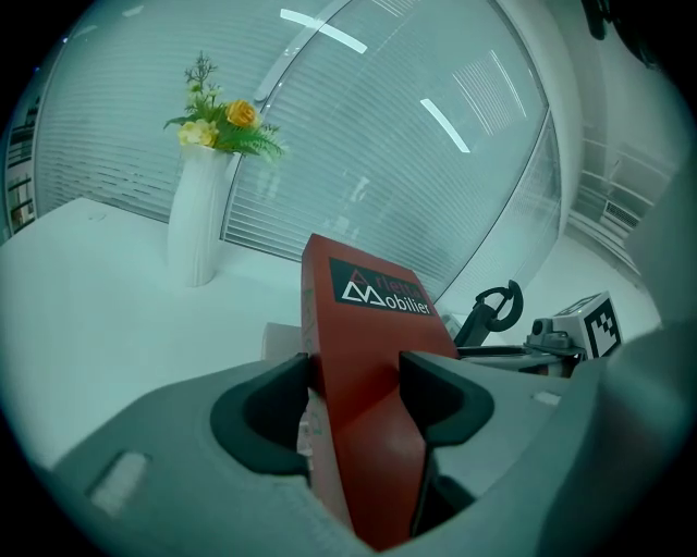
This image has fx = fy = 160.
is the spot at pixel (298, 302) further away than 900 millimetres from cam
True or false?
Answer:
false
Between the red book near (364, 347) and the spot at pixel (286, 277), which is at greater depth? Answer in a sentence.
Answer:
Of the red book near (364, 347) and the spot at pixel (286, 277), the one farther from the camera is the spot at pixel (286, 277).
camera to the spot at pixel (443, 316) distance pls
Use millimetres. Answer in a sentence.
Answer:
From the lens, the spot at pixel (443, 316) is about 1054 millimetres away.
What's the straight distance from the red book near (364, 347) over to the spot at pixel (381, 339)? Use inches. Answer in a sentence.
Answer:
The real-world distance between the red book near (364, 347) and the spot at pixel (381, 339) is approximately 0.6 inches.
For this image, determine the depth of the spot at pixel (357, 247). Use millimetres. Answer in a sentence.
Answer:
Along the camera's viewing axis, the spot at pixel (357, 247) is 564 millimetres out.
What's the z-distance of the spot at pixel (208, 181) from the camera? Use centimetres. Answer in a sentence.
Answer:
The range from the camera to the spot at pixel (208, 181) is 16.9 centimetres.
